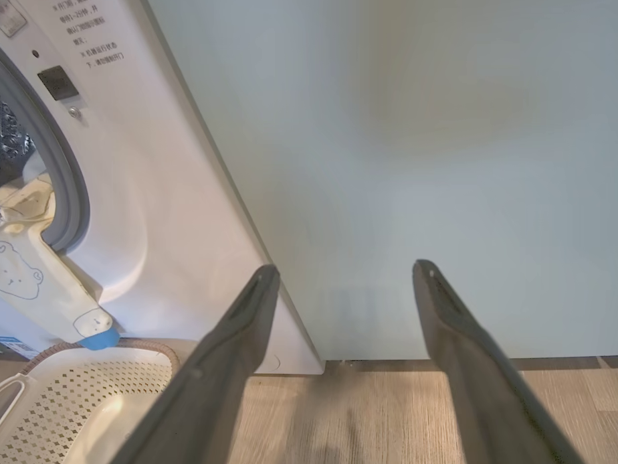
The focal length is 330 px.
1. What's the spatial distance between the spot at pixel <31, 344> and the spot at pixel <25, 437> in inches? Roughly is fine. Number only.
6
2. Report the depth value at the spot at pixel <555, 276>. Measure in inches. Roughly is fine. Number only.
11
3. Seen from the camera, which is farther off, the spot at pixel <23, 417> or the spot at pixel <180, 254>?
spot at pixel <23, 417>
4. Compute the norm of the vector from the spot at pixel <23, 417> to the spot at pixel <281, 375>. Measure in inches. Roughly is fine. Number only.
15
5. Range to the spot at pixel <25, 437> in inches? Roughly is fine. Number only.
20
